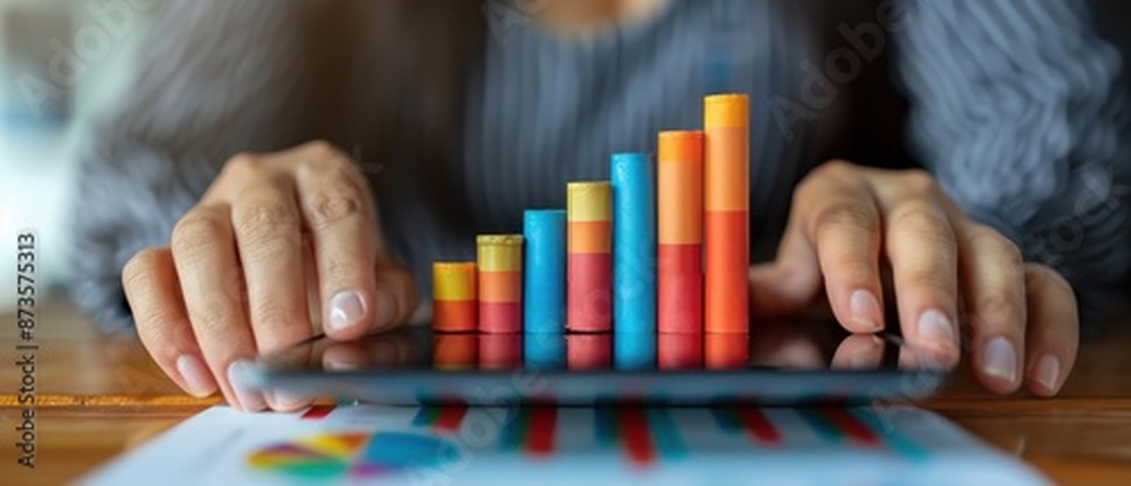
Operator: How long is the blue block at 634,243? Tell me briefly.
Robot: Taking its longest dimension, the blue block at 634,243 measures about 6.3 cm.
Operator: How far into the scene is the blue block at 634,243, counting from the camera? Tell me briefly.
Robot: The blue block at 634,243 appears at a camera distance of 61.2 cm.
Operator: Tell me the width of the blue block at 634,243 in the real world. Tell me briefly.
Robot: Measured across, the blue block at 634,243 comes to 1.4 cm.
